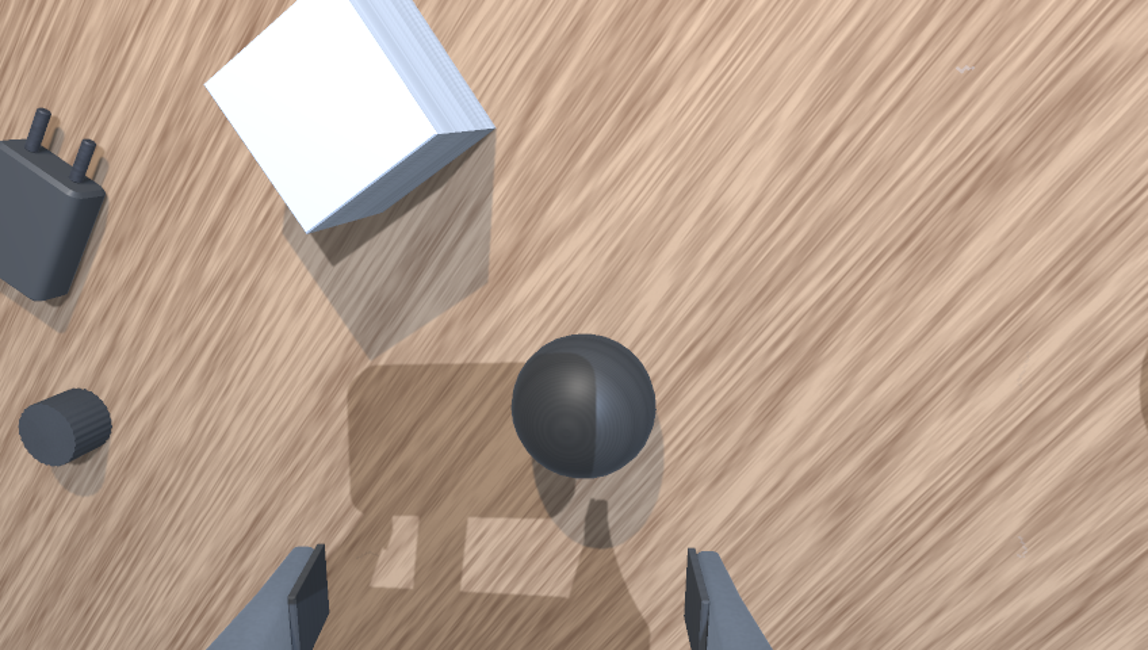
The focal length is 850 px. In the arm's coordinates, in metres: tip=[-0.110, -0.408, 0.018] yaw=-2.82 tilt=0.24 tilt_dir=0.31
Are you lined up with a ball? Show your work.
Ball: at (584, 406)
Going straight down, the gripper lands at: (604, 407)
Gap right in the picture ≈ -0.006 m
Gap up in the picture ≈ 0.000 m
Picture right, in the arm's axes = (cos(yaw), sin(yaw)) = (cos(-2.82), sin(-2.82)) = (-0.949, -0.316)
Picture up, in the arm's axes = (-sin(yaw), cos(yaw)) = (0.316, -0.949)
Move = gap right * picture right + gap up * picture up = -0.006 * (-0.949, -0.316) + 0.000 * (0.316, -0.949) = (0.006, 0.002) m
Goal = tip + move = (-0.110, -0.408) + (0.006, 0.002) = (-0.104, -0.406) m
Length of the move = sqrt(0.006^2 + 0.002^2) = 0.006 m
Lined up (within 0.02 m)? 0.006 < 0.02, so yes
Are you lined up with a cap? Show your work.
Cap: at (65, 427)
Going straight down, the gripper lands at: (604, 407)
Gap right in the picture ≈ -0.202 m
Gap up in the picture ≈ -0.036 m
Picture right, in the arm's axes = (cos(yaw), sin(yaw)) = (cos(-2.82), sin(-2.82)) = (-0.949, -0.316)
Picture up, in the arm's axes = (-sin(yaw), cos(yaw)) = (0.316, -0.949)
Move = gap right * picture right + gap up * picture up = -0.202 * (-0.949, -0.316) + (-0.036) * (0.316, -0.949) = (0.180, 0.098) m
Goal = tip + move = (-0.110, -0.408) + (0.180, 0.098) = (0.070, -0.310) m
Length of the move = sqrt(0.180^2 + 0.098^2) = 0.205 m
Lined up (within 0.02 m)? 0.205 >= 0.02, so no
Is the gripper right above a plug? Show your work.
Plug: at (43, 213)
Going straight down, the gripper lands at: (604, 407)
Gap right in the picture ≈ -0.198 m
Gap up in the picture ≈ 0.041 m
Picture right, in the arm's axes = (cos(yaw), sin(yaw)) = (cos(-2.82), sin(-2.82)) = (-0.949, -0.316)
Picture up, in the arm's axes = (-sin(yaw), cos(yaw)) = (0.316, -0.949)
Move = gap right * picture right + gap up * picture up = -0.198 * (-0.949, -0.316) + 0.041 * (0.316, -0.949) = (0.201, 0.024) m
Goal = tip + move = (-0.110, -0.408) + (0.201, 0.024) = (0.091, -0.384) m
Length of the move = sqrt(0.201^2 + 0.024^2) = 0.202 m
Lined up (within 0.02 m)? 0.202 >= 0.02, so no
